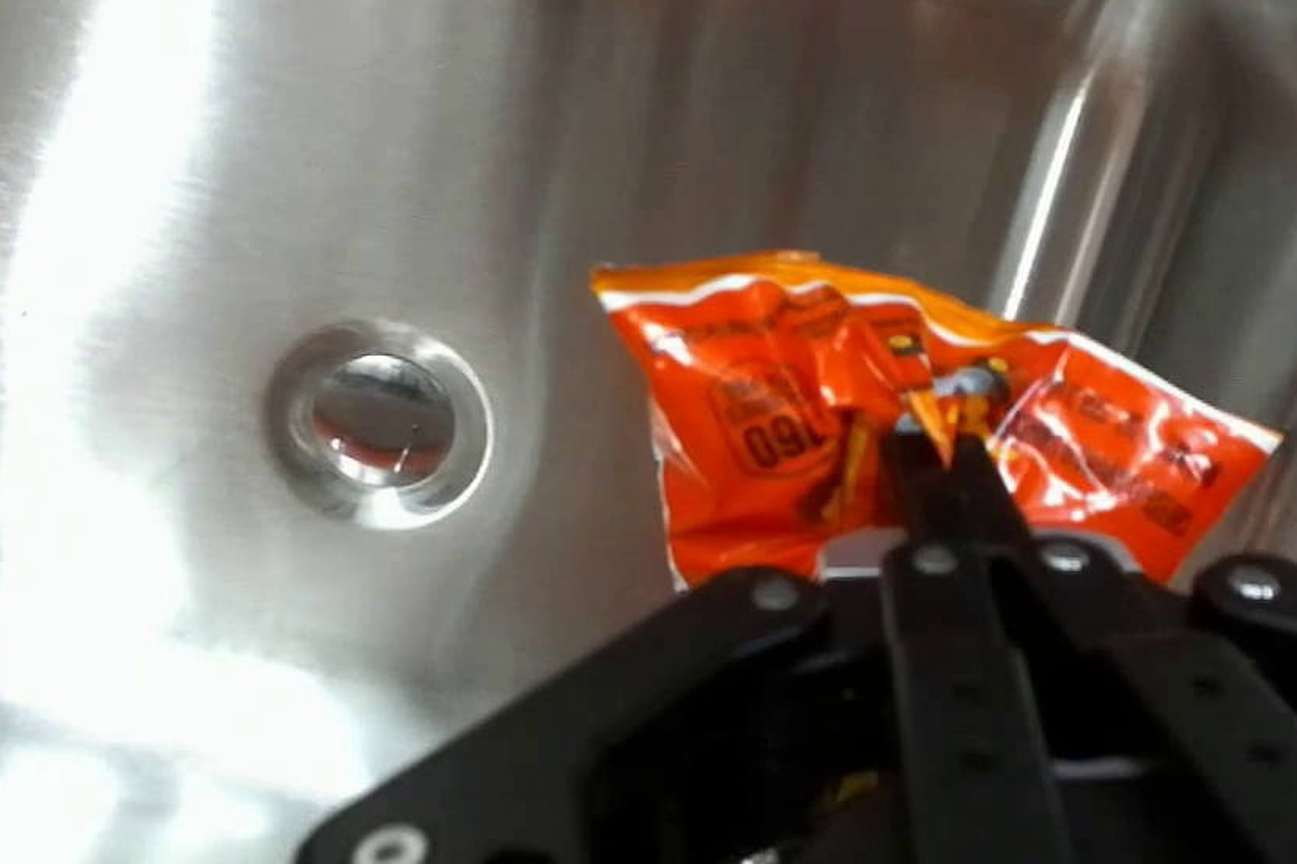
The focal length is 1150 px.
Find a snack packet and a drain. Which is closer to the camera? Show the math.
Snack packet: at (809, 356), depth ≈ 17.0 cm
Drain: at (375, 395), depth ≈ 34.7 cm
Compare the depths: 17.0 < 34.7
Answer: snack packet
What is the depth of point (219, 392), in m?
0.347
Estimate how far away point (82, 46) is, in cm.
31.7
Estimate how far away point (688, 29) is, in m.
0.312
